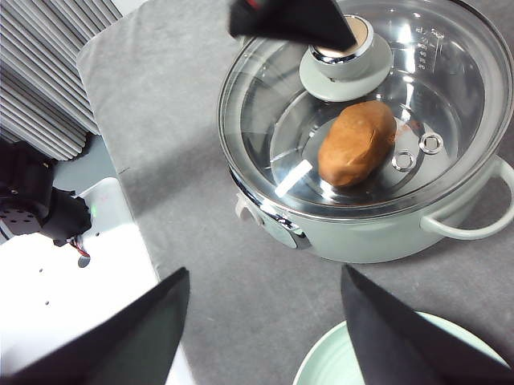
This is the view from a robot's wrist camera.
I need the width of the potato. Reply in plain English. The true width of the potato is 6.0cm.
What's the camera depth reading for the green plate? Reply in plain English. From the viewpoint of this photo, the green plate is 34.2cm away.
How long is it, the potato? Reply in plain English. Judging from the image, the potato is about 9.0cm long.
